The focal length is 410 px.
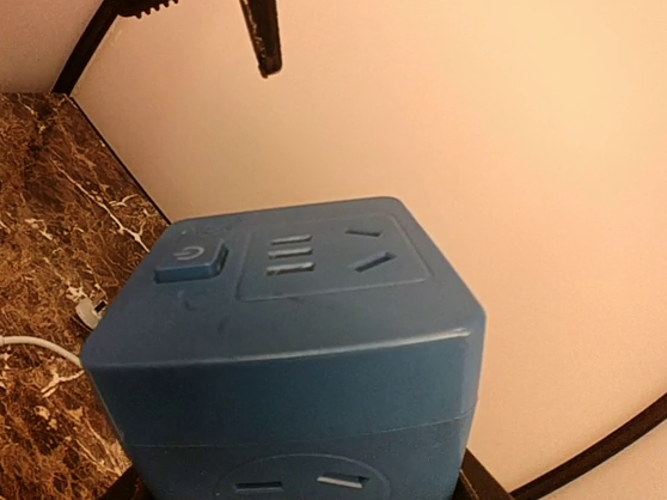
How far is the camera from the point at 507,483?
65.6 cm

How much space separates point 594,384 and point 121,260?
2.511ft

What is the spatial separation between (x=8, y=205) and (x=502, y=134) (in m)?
0.663

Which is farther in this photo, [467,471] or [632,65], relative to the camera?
[632,65]

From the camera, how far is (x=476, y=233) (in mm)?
567

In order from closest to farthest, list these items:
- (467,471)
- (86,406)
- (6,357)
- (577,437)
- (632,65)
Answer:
1. (467,471)
2. (6,357)
3. (86,406)
4. (632,65)
5. (577,437)

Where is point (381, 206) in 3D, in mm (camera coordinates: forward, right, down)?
(90, 11, -10)

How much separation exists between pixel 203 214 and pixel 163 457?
640 millimetres

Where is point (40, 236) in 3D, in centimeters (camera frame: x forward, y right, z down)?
(41.7, -36.3, -1.6)

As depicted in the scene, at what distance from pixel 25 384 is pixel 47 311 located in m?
0.096

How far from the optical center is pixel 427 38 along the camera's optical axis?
51.4 centimetres

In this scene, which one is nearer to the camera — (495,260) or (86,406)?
(86,406)

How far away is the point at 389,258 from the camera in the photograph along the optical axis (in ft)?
0.223

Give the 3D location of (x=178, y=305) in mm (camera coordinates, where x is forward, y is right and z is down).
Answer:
(60, -24, 9)

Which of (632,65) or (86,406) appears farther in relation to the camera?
(632,65)

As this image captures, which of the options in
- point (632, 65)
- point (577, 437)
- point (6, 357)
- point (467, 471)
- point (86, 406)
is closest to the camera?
point (467, 471)

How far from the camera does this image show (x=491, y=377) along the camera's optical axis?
0.612 m

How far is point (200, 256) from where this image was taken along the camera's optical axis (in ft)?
0.231

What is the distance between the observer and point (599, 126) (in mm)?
483

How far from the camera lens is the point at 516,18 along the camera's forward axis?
47.5 centimetres

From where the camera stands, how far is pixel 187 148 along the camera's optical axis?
638 mm

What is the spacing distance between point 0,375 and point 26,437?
0.065 meters

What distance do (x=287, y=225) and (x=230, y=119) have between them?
583 mm
